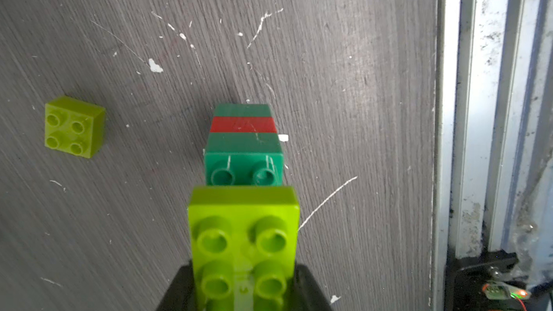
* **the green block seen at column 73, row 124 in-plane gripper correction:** left 4.4 in, then up 0.5 in
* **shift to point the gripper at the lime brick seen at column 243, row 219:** right 0.0 in, then up 1.6 in
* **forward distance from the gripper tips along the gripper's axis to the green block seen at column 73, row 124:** 3.9 in
